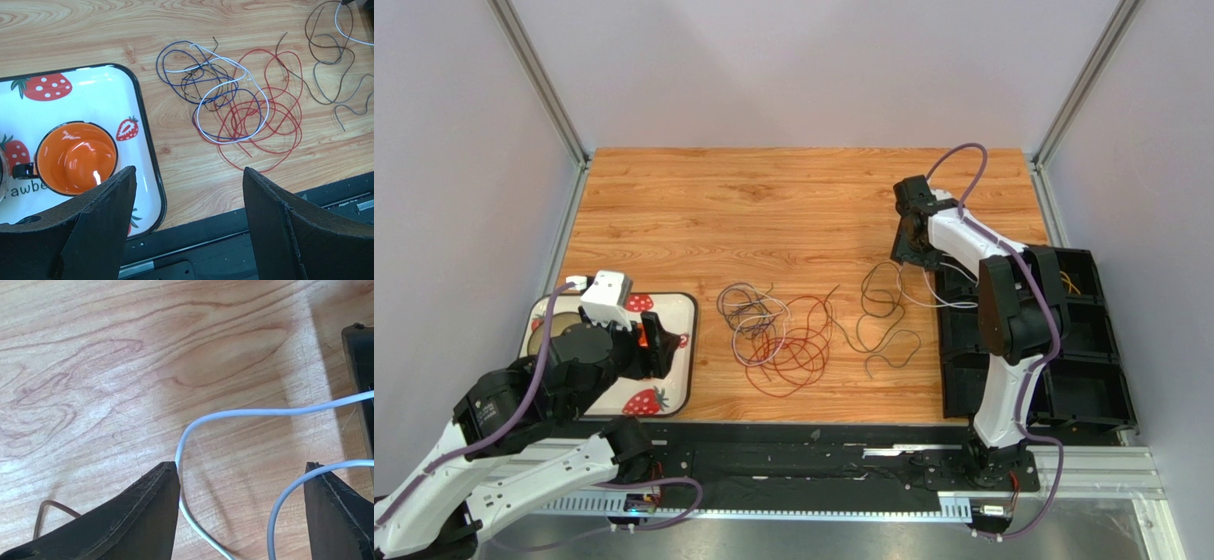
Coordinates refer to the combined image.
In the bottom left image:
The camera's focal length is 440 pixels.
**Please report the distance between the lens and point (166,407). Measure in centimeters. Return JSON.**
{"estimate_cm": 17}

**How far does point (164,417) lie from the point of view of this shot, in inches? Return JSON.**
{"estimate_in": 7}

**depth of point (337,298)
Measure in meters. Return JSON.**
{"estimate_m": 0.15}

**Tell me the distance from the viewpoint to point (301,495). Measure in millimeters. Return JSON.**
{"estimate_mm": 178}

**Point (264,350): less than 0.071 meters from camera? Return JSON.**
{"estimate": false}

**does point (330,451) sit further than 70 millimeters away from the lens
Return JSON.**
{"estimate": true}

